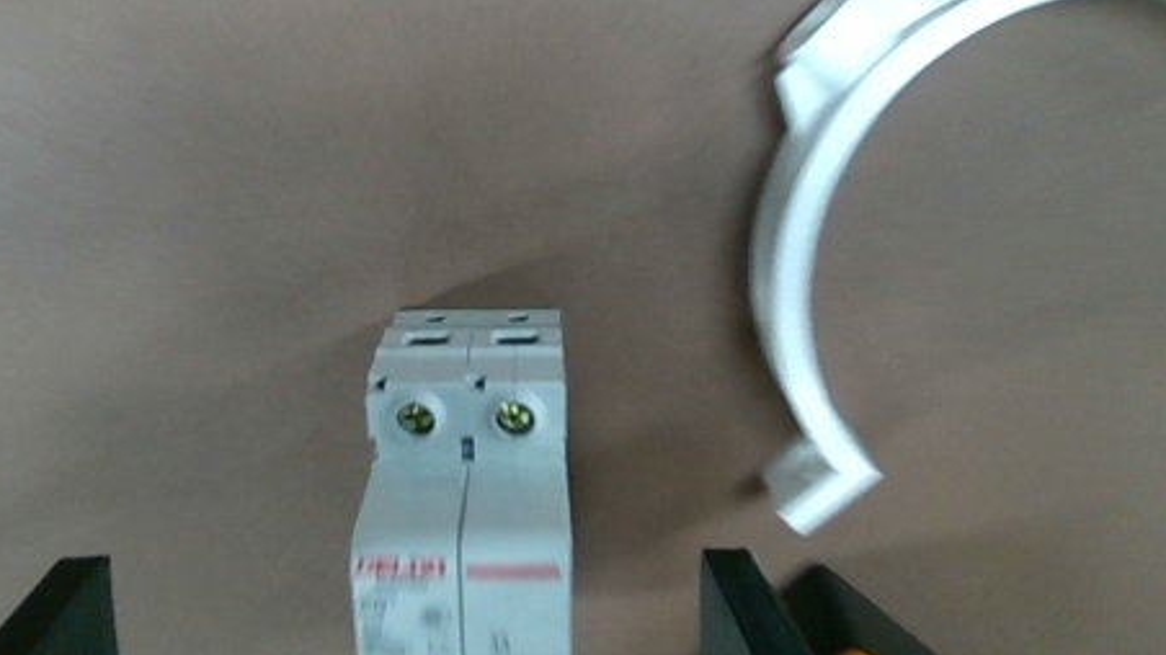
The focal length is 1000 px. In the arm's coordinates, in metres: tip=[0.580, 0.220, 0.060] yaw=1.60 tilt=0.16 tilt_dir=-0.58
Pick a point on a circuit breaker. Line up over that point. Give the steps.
Circuit breaker: pixel (463, 566)
Spot straight below the gripper: (408, 567)
Offset right in the image ≈ 0.009 m
Offset up in the image ≈ 0.001 m
Image right, in the arm's axes = (cos(yaw), sin(yaw)) = (cos(1.60), sin(1.60)) = (-0.029, 1.000)
Image up, in the arm's axes = (-sin(yaw), cos(yaw)) = (-1.000, -0.029)
Move = offset right * image right + offset up * image up = 0.009 * (-0.029, 1.000) + 0.001 * (-1.000, -0.029) = (-0.001, 0.009) m
Target = tip + move = (0.580, 0.220) + (-0.001, 0.009) = (0.579, 0.229) m
Distance to move = sqrt((-0.001)^2 + 0.009^2) = 0.009 m
Lined up before moving (within 0.02 m)? 0.009 < 0.02, so yes
